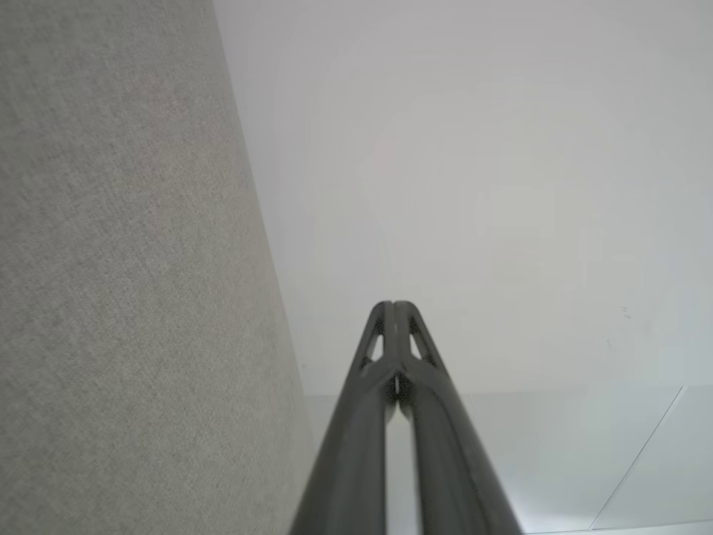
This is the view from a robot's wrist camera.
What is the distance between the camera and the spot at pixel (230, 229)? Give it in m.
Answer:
0.330 meters
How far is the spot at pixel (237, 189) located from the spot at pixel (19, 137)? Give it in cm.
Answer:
20.1 centimeters
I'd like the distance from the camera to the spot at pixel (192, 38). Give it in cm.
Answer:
28.1 centimeters
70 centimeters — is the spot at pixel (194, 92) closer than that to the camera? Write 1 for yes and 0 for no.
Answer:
1
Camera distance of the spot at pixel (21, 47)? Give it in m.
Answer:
0.149 meters
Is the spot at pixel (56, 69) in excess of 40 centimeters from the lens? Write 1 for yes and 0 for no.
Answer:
0
